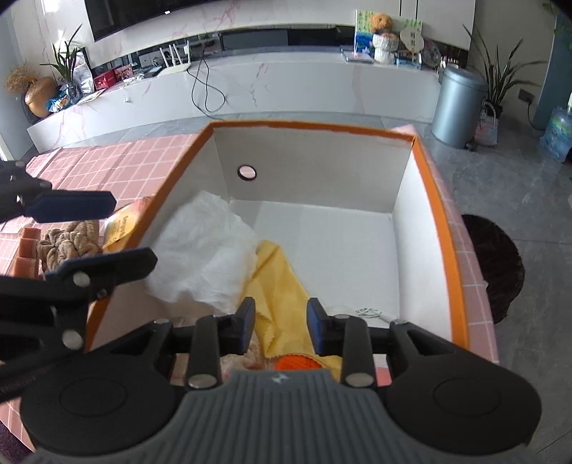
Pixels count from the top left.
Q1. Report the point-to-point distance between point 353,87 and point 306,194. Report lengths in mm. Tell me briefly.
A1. ~1172 millimetres

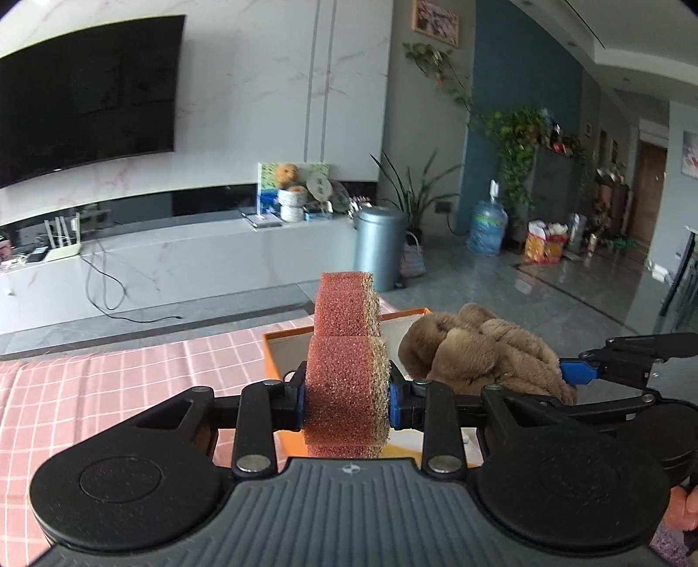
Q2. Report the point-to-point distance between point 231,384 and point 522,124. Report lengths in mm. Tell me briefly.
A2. ~2616 millimetres

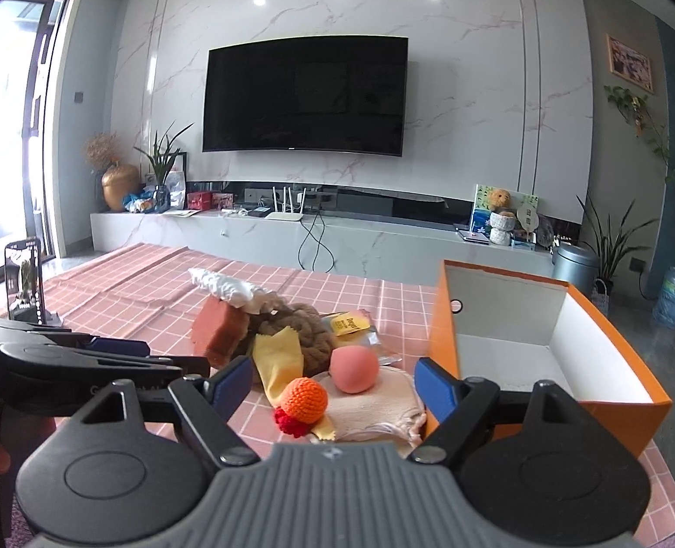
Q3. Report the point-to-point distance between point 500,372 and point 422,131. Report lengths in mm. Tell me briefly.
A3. ~1533 millimetres

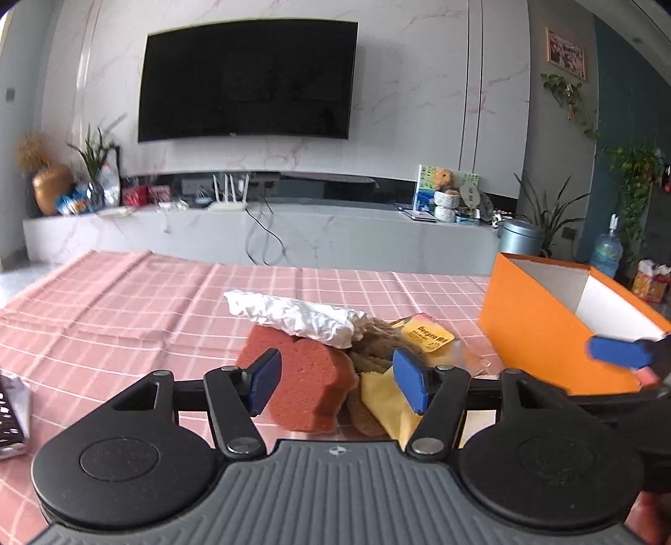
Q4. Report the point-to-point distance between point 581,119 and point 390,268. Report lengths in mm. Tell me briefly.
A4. ~1839 millimetres

